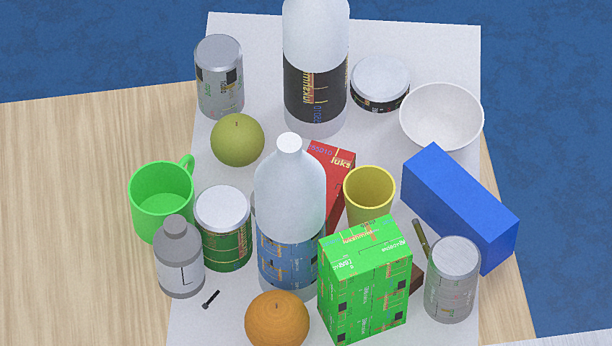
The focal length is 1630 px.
I'm wondering how far the bottle @ (x=179, y=258) is from point (x=455, y=251). Answer in feet. about 1.1 ft
Estimate the distance between the camera and the box @ (x=363, y=280). Answer in feet. about 6.5 ft
what is distance of point (x=405, y=344) to the camera
Answer in feet. about 6.9 ft
I want to know how far the pencil @ (x=421, y=236) is from the camera. Answer in feet. about 7.2 ft
Give the depth of point (x=492, y=160) relative to the camera. Answer in feet. about 11.0 ft
